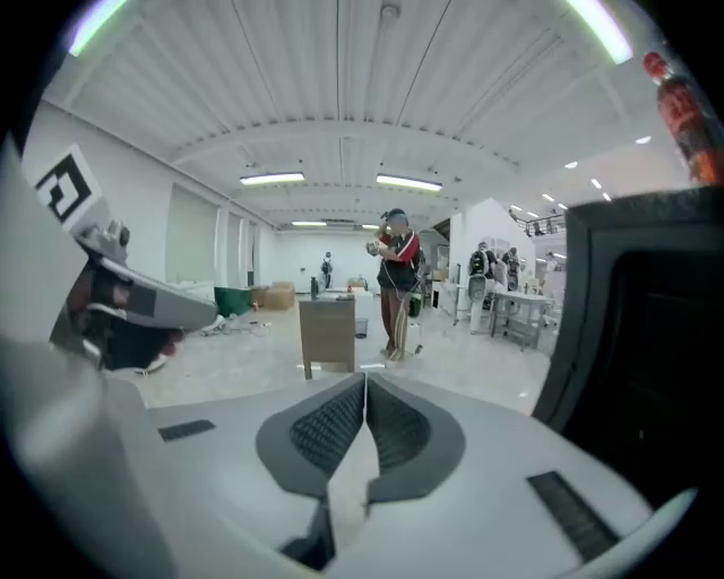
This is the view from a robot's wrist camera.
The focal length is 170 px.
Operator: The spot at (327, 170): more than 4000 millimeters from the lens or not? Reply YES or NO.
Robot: NO.
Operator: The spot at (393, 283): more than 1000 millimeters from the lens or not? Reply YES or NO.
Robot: YES.
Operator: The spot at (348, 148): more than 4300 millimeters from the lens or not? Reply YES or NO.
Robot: NO.
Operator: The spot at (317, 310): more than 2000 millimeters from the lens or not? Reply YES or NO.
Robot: NO.
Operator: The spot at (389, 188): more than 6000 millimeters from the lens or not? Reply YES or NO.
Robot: NO.
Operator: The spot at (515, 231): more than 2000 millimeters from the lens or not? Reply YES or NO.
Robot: YES.
